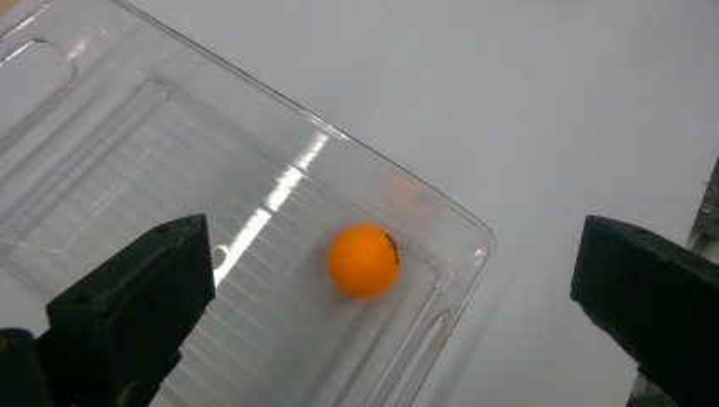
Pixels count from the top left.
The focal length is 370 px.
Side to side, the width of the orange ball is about 0.04 m.
